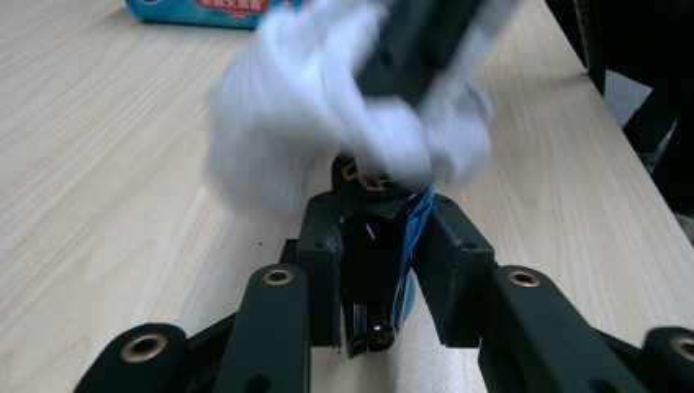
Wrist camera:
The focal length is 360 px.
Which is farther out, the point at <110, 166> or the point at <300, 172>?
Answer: The point at <110, 166> is the more distant one.
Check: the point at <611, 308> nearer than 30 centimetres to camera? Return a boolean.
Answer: True
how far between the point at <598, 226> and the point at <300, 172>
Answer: Close to 15.3 centimetres.
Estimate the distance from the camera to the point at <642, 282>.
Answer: 14.4 centimetres, roughly.
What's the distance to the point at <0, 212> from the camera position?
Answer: Its depth is about 16.0 centimetres.
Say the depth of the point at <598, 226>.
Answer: Somewhere near 16.4 centimetres.
